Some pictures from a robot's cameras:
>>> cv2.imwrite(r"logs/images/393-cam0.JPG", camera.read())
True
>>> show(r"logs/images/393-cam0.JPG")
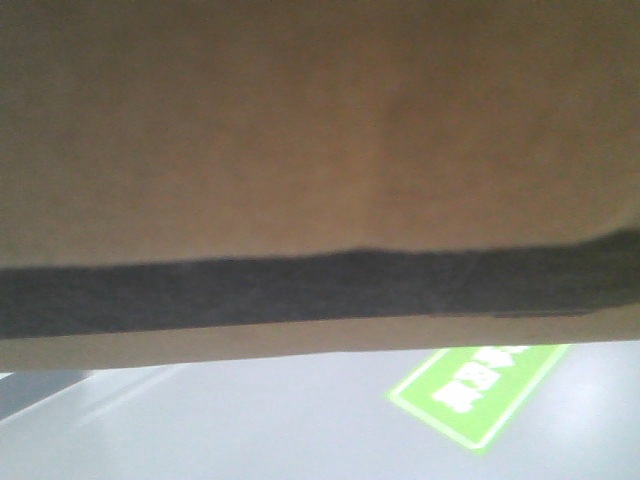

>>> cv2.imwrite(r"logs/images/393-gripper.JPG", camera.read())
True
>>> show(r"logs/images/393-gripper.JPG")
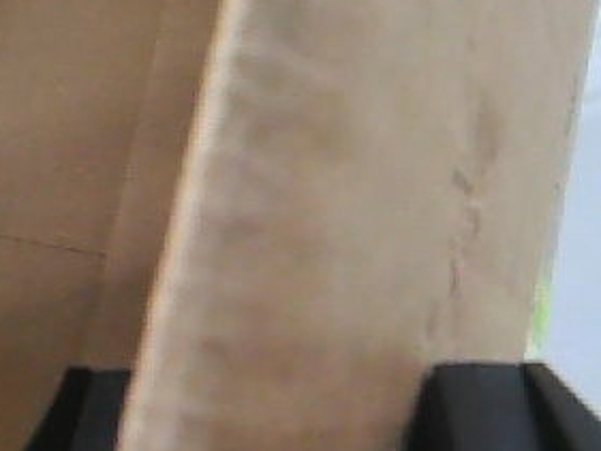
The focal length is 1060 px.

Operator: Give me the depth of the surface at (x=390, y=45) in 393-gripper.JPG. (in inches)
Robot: It's roughly 3.5 inches from the lens.
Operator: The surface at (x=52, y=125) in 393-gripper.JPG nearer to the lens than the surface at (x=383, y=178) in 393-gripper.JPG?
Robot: no
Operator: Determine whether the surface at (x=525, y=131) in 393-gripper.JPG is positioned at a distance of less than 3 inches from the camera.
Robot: no
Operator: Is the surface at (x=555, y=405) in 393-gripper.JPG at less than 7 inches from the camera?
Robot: yes
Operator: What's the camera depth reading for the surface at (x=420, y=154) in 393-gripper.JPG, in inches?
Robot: I'd estimate 4.0 inches.
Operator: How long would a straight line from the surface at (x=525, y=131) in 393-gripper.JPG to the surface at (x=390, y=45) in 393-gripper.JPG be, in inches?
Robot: Around 2.7 inches, point to point.
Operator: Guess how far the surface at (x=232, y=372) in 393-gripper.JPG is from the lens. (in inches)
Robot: It's 2.9 inches away.
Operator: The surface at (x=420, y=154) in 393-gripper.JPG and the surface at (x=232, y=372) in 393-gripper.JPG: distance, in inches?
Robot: I'd say 1.5 inches.
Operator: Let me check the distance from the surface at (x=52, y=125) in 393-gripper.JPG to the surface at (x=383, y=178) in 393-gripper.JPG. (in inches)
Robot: They're about 11.3 inches apart.
